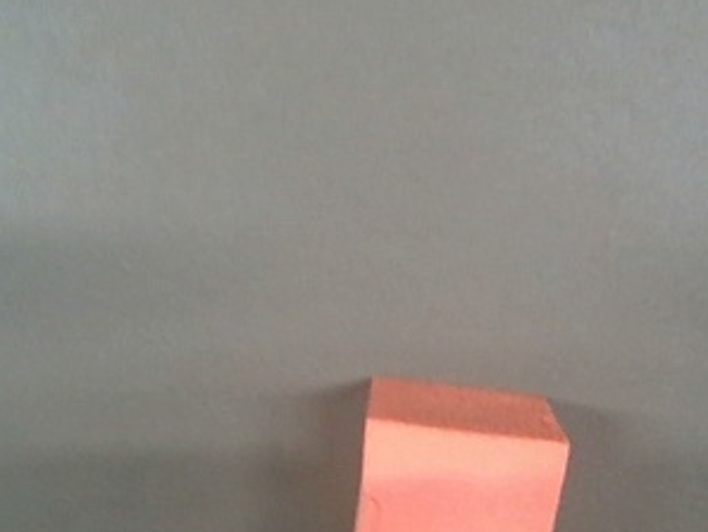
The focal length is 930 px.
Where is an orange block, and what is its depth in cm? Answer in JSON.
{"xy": [463, 466], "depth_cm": 26.1}
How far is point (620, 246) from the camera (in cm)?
31.2
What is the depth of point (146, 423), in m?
0.312
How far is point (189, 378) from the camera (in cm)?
31.1
